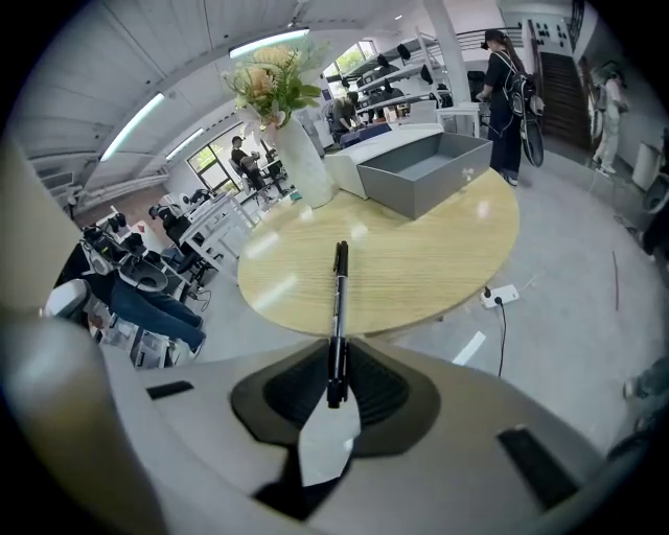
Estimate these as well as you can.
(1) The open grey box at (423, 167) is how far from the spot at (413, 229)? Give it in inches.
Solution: 8.0 in
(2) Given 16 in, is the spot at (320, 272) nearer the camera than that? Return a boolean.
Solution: True
